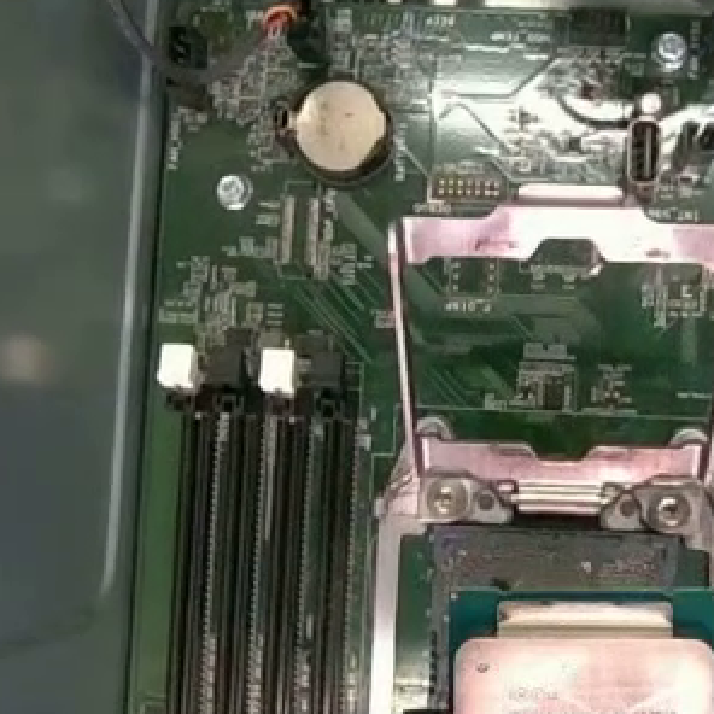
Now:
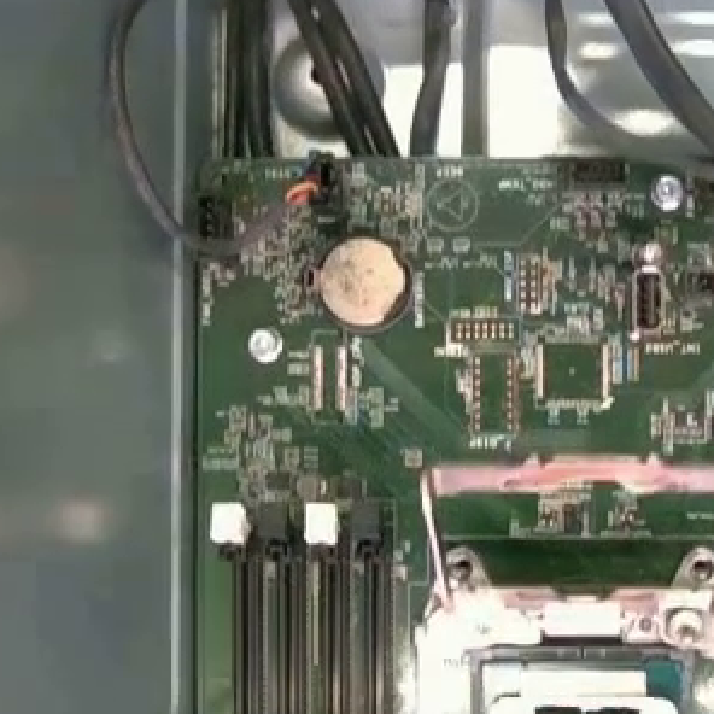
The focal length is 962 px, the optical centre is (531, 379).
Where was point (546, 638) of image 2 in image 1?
[518, 516]
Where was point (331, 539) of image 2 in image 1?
[288, 389]
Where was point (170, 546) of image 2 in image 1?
[115, 396]
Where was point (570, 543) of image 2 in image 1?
[549, 418]
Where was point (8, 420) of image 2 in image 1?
out of view
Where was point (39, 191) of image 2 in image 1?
out of view
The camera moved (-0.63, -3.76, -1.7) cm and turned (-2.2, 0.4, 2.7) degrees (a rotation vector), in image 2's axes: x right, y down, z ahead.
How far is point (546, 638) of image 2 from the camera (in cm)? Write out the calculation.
In image 1: (518, 516)
Lens distortion: small
With the camera's turn undone = (518, 516) rotated by (2.2, -0.4, -2.7) degrees = (517, 479)
Parallax in y = 479 - 638 = -159 px
Pixels from centre = 479 - 379 = 100 px
Depth = (focal length * move down - pixels from centre * move ahead) / parallax = (962 * (-3.76) - 100 * (-1.7)) / (-159) = (-3617.12 - (-170)) / (-159) = -3447.12 / (-159) = 21.7 cm
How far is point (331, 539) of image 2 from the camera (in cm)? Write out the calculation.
In image 1: (288, 389)
Lens distortion: small
With the camera's turn undone = (288, 389) rotated by (2.2, -0.4, -2.7) degrees = (281, 364)
Parallax in y = 364 - 539 = -175 px
Pixels from centre = 364 - 379 = -15 px
Depth = (focal length * move down - pixels from centre * move ahead) / parallax = (962 * (-3.76) - (-15) * (-1.7)) / (-175) = (-3617.12 - 25.5) / (-175) = -3642.62 / (-175) = 20.8 cm
